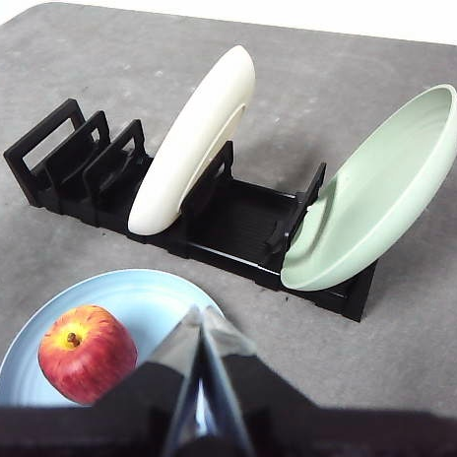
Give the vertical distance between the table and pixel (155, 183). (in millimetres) It's 135 mm up.
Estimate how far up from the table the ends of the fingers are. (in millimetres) The drop is 242 mm.
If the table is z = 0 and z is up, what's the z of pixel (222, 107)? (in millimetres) It's 167 mm up.
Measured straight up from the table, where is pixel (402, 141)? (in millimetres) It's 101 mm up.
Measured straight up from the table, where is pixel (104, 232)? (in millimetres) It's 0 mm up.
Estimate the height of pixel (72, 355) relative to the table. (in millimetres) Its height is 68 mm.
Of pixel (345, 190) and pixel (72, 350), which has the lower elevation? Pixel (345, 190) is lower.
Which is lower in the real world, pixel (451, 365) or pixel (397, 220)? It's pixel (451, 365).
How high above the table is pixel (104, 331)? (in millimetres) It's 70 mm up.
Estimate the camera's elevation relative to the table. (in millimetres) The camera is at 359 mm.
